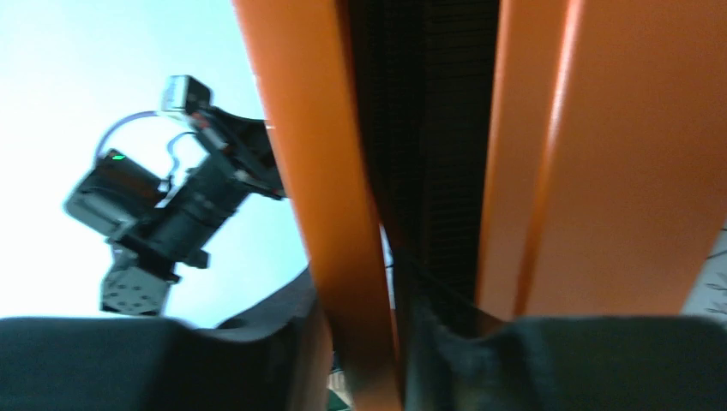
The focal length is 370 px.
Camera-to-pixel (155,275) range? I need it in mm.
362

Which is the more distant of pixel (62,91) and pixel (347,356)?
pixel (62,91)

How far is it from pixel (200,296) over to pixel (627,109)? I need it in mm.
832

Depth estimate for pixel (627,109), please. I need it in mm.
76

